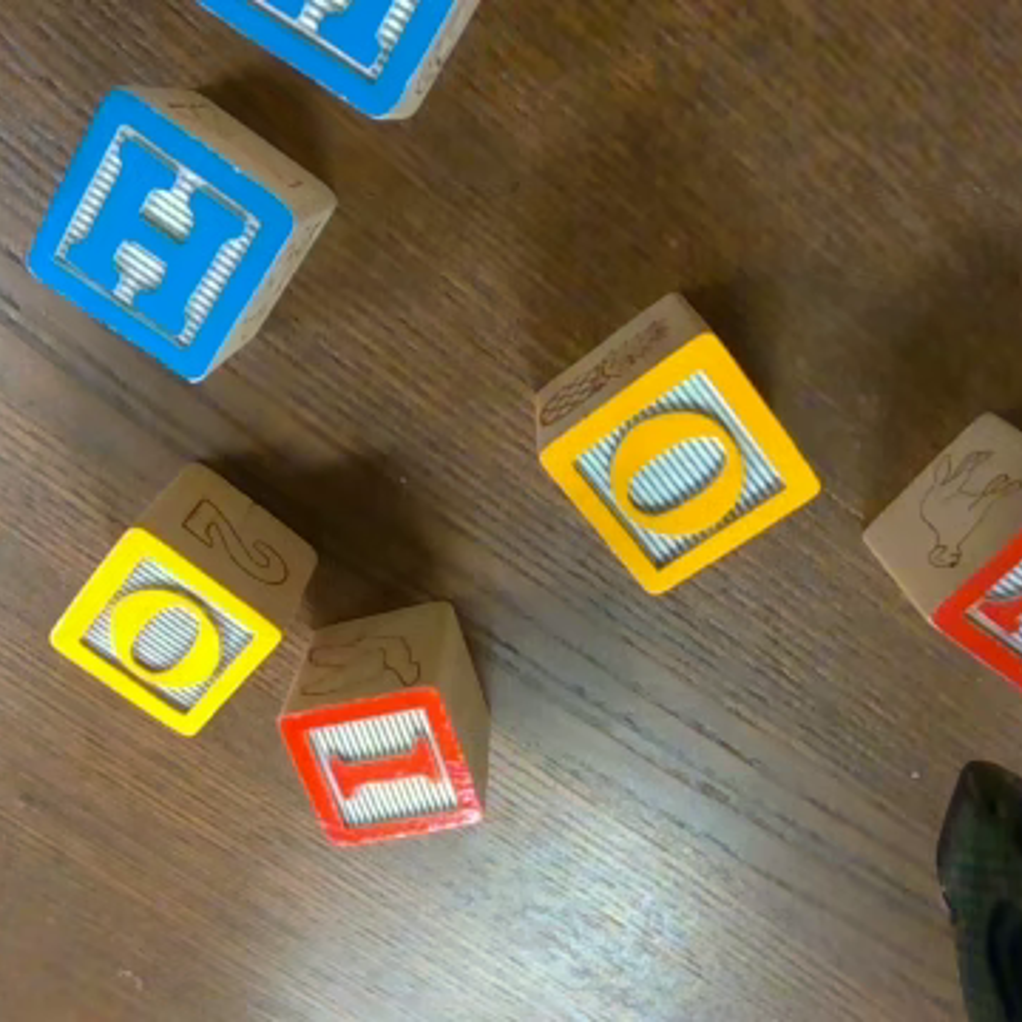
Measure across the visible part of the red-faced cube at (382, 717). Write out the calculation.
True span: about 4.0 cm
Opposite edges: (361, 619), (409, 835)
Span in the image = sqrt((409 - 361)^2 + (835 - 619)^2) = 221 px
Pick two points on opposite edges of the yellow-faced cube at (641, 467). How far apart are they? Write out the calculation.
True span: about 2.9 cm
Opposite edges: (580, 512), (750, 388)
Span in the image = sqrt((750 - 580)^2 + (512 - 388)^2) = 210 px
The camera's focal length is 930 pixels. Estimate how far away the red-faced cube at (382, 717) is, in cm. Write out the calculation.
Depth = focal length * true span / span in the image = 930 * 4.0 / 221 = 16.8 cm
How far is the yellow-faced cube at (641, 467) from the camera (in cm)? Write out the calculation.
Depth = focal length * true span / span in the image = 930 * 2.9 / 210 = 12.8 cm
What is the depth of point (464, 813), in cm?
16.2
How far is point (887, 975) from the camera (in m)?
0.207
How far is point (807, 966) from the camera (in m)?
0.208
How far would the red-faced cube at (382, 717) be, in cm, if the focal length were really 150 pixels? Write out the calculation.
Depth = focal length * true span / span in the image = 150 * 4.0 / 221 = 2.7 cm
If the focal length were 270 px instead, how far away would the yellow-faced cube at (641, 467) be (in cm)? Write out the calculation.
Depth = focal length * true span / span in the image = 270 * 2.9 / 210 = 3.7 cm
